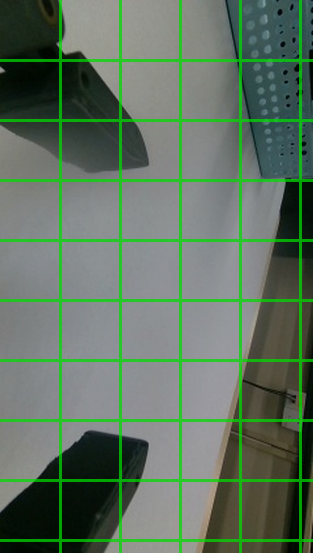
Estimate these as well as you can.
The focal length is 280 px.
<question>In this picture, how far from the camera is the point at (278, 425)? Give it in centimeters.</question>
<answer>127.4 cm</answer>
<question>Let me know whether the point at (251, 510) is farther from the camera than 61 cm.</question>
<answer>Yes</answer>
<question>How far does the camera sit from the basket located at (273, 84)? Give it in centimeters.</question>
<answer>37.6 cm</answer>
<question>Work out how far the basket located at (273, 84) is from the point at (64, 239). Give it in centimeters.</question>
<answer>37.7 cm</answer>
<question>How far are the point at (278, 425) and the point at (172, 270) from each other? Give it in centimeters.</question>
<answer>132.7 cm</answer>
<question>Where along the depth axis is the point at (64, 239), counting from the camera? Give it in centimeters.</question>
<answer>16.9 cm</answer>
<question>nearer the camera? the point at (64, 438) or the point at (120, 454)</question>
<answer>The point at (120, 454)</answer>
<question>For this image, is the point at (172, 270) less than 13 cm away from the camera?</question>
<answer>No</answer>
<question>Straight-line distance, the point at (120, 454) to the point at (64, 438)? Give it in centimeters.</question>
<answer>11.5 cm</answer>
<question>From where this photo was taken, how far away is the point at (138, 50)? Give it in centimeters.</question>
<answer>21.3 cm</answer>
